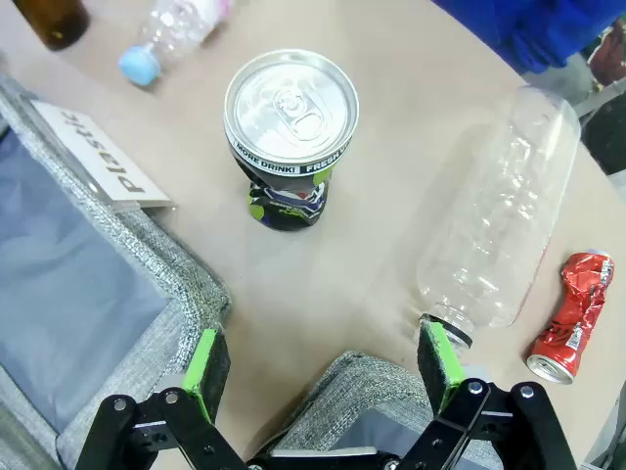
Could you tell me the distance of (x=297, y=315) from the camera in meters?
0.251

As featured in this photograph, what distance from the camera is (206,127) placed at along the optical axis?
25.7 centimetres

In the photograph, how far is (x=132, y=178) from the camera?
212 millimetres

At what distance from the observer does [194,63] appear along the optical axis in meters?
0.262

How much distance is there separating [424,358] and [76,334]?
240 millimetres

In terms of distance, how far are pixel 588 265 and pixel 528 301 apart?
6.9 cm

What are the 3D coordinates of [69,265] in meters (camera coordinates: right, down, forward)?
(-0.185, 0.018, 0.224)

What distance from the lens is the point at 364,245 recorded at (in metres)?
0.265

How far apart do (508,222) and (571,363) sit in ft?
0.455

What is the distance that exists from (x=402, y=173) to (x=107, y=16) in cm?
32.3

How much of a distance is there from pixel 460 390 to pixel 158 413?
8.8 centimetres

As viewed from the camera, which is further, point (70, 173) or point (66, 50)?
point (66, 50)

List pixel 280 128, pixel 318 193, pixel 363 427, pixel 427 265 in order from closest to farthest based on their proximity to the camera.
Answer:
1. pixel 280 128
2. pixel 318 193
3. pixel 363 427
4. pixel 427 265

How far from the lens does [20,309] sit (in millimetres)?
210

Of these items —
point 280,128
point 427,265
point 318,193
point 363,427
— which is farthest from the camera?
point 427,265

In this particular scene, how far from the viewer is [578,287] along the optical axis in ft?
0.858

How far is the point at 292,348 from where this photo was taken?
0.248m

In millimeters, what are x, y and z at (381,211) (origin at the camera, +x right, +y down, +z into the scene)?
(53, -24, 271)

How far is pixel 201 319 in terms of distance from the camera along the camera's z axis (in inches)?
5.83

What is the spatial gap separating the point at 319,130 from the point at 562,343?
0.269m

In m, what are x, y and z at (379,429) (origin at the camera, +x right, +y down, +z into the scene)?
(0.049, 0.141, 0.239)

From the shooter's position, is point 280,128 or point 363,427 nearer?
point 280,128

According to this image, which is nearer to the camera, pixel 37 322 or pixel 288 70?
pixel 288 70
